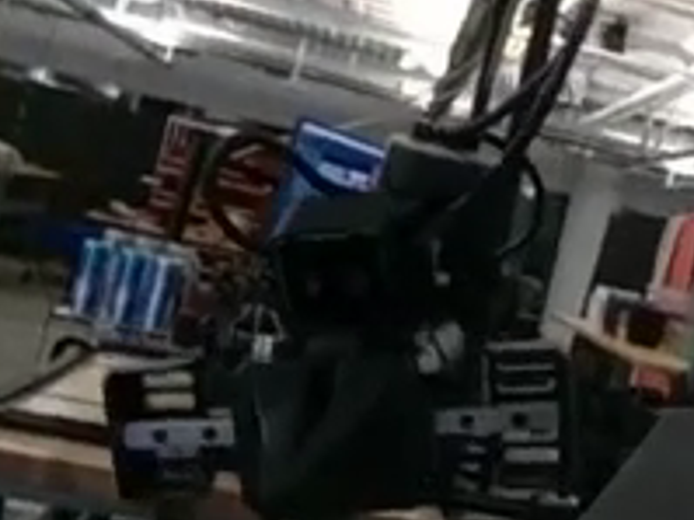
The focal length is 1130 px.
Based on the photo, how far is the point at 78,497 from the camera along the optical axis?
1.81 metres

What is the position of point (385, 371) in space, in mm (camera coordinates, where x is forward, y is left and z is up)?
(448, -17, -43)

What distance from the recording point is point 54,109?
594.5 centimetres

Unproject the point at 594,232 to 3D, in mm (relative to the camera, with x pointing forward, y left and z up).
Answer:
(5771, -1284, 145)

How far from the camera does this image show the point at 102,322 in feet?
7.70

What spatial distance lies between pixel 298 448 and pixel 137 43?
18.913 feet

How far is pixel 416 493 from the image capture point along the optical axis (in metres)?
0.44

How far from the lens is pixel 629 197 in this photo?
573.6cm

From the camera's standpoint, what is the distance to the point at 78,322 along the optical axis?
7.705ft

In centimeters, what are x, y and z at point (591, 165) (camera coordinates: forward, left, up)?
(579.3, -127.0, 49.2)

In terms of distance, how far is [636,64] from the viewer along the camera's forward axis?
5681 millimetres

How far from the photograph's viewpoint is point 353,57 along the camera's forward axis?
231.48 inches

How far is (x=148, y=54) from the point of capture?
19.699ft
